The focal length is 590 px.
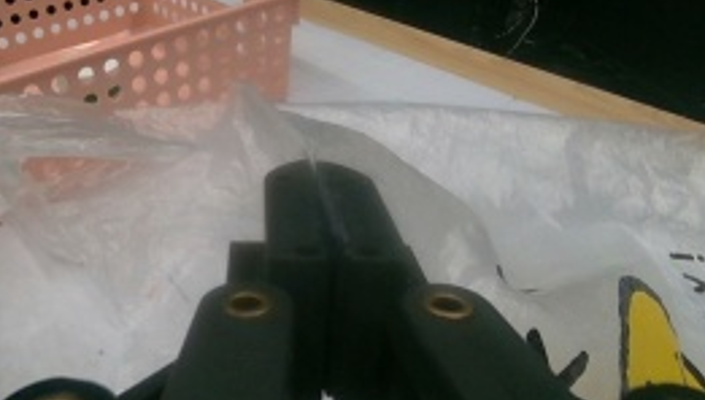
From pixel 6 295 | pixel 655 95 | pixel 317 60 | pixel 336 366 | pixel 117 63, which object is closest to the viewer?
pixel 336 366

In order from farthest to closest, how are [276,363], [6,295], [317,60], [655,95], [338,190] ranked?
[655,95] → [317,60] → [6,295] → [338,190] → [276,363]

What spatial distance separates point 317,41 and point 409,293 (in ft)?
1.54

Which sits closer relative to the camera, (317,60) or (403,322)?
(403,322)

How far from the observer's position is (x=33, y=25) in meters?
0.44

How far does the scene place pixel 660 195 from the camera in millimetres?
315

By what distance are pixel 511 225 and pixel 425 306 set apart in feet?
0.78

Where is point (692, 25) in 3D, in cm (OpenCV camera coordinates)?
(84.2, -43.8, 160.2)

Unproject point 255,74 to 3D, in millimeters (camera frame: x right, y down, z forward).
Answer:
(-65, -83, 383)

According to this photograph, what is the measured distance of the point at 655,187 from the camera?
1.037 feet

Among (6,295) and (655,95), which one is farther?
(655,95)

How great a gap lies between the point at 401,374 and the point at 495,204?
24.2cm

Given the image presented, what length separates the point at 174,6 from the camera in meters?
0.48

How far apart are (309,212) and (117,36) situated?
468 mm

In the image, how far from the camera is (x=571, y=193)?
1.032 feet

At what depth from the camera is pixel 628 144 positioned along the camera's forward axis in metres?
0.32

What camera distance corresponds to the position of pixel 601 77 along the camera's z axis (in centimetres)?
186.0

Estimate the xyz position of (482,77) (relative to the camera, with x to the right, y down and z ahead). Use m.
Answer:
(0.104, -0.101, 0.500)

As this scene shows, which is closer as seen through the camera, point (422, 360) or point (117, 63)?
point (422, 360)

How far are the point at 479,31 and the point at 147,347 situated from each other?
175.0 centimetres

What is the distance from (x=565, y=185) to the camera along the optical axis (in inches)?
12.43

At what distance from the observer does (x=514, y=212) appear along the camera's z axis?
0.31 meters

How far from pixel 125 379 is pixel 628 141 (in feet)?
0.89
